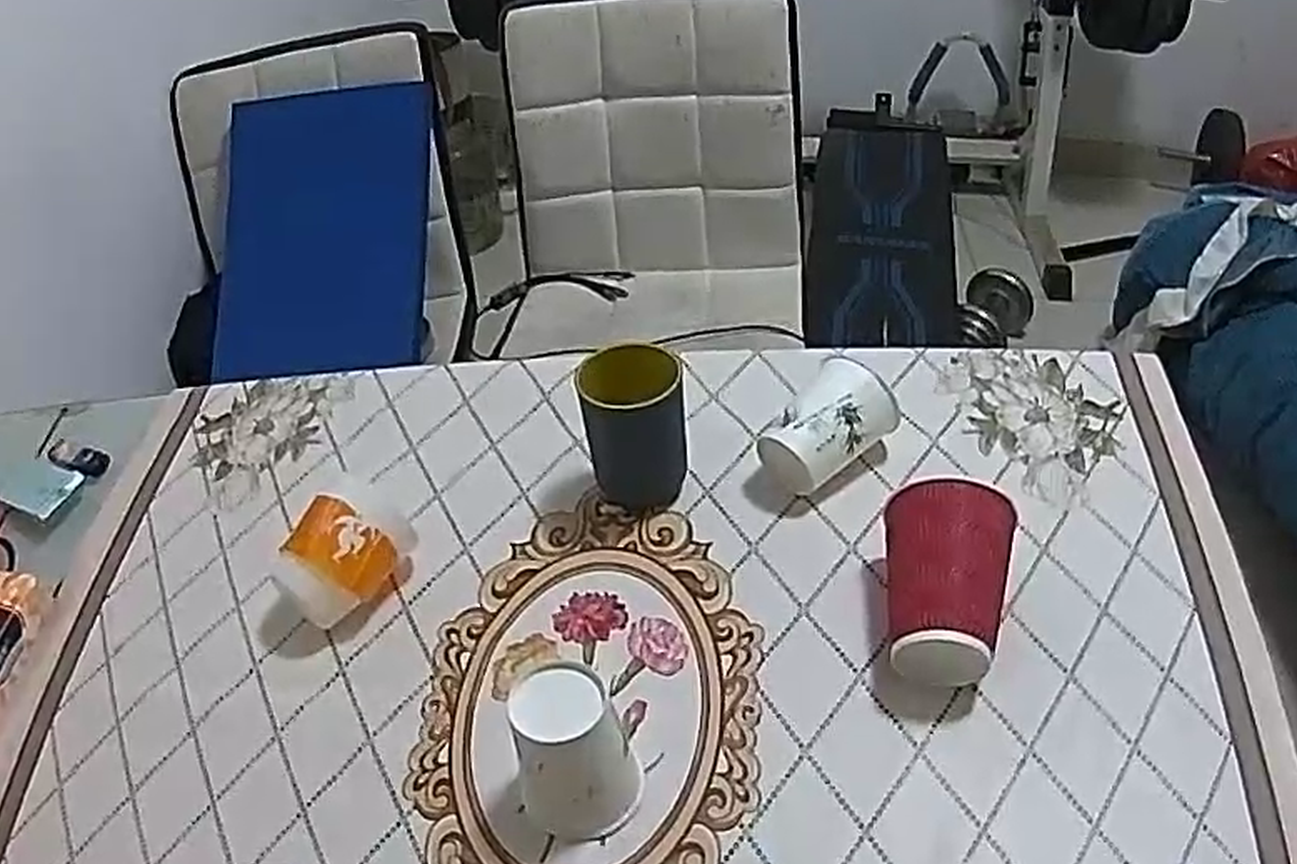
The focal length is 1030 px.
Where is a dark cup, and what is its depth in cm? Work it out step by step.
Pixel: (627, 391)
Endpoints: (627, 344), (636, 512)
Size in pixels = sqrt((636 - 627)^2 + (512 - 344)^2) = 168 px
Actual size: about 11.6 cm
Depth = focal length * actual size / size in pixels = 1030 * 11.6 / 168 = 71.1 cm
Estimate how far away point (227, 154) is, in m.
1.216
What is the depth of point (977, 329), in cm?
185.9
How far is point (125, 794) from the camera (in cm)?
58.4
